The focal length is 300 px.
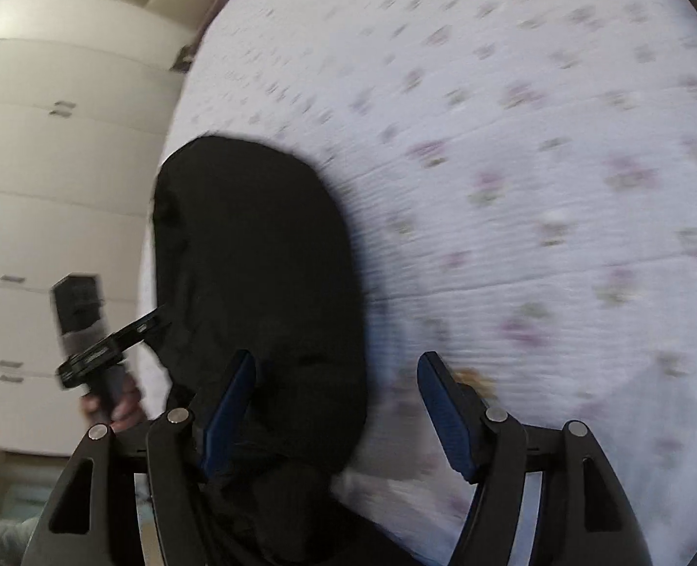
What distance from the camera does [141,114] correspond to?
1199mm

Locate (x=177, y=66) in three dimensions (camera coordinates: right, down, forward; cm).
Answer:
(-92.3, -118.0, 111.6)

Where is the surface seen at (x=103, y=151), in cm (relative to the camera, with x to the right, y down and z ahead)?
(-124.3, -66.7, 103.0)

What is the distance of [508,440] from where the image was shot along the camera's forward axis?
0.062 meters

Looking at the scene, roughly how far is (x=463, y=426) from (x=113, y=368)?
0.311 metres

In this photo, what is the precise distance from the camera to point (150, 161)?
1.242 meters

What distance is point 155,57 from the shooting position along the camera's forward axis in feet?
3.655

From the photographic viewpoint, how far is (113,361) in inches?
8.65

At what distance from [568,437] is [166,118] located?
196.6cm

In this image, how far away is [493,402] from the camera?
0.307 feet

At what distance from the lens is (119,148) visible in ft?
3.619

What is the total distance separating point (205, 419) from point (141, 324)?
24.2cm

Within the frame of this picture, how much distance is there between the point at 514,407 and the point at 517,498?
49 millimetres

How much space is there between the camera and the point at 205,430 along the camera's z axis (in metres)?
0.067

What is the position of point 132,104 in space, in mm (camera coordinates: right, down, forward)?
(-1229, -1022, 1149)

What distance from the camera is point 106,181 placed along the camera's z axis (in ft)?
3.439

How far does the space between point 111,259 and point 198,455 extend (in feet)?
4.715
